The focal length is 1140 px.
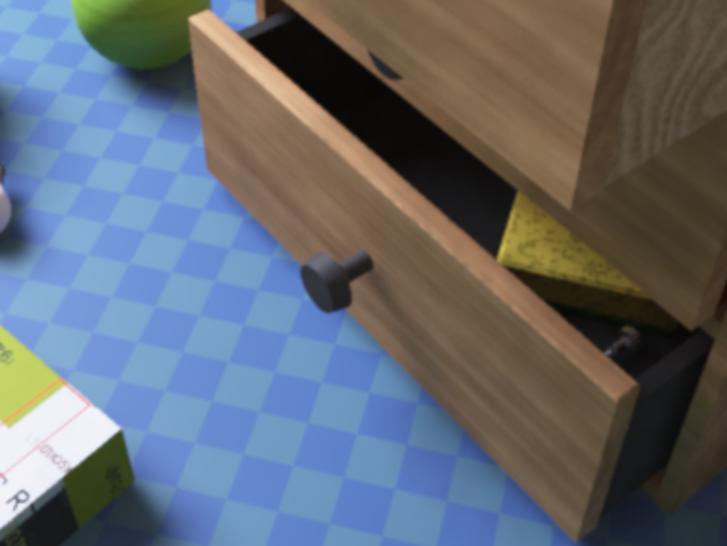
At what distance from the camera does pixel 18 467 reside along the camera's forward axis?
45.9 centimetres

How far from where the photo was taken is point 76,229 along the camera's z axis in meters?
0.60

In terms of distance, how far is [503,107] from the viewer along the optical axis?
28.4 cm

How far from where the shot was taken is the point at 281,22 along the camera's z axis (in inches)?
22.39

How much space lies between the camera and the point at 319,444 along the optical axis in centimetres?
51.5

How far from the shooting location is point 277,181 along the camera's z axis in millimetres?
546

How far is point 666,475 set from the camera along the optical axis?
481 mm

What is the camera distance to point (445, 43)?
29.1cm

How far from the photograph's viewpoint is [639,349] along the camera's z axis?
0.54 meters
